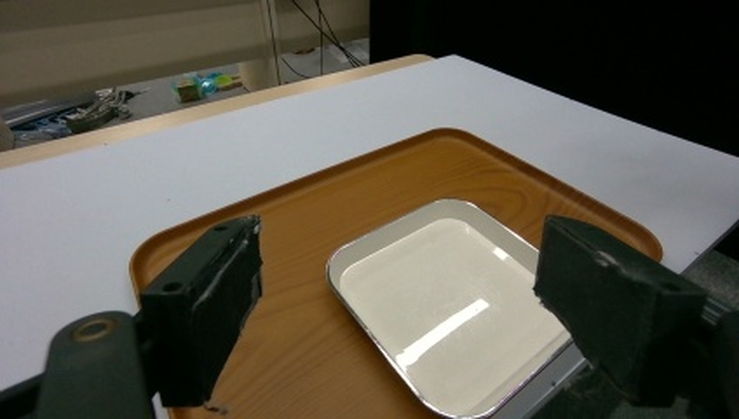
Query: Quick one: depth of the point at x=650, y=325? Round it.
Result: about 6 cm
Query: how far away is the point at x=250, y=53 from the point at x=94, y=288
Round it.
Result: about 144 cm
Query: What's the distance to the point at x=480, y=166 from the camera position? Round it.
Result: about 42 cm
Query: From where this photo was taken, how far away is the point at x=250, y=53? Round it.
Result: about 156 cm
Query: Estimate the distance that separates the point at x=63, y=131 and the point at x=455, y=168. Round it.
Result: about 162 cm
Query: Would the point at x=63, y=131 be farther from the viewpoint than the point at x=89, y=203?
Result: yep
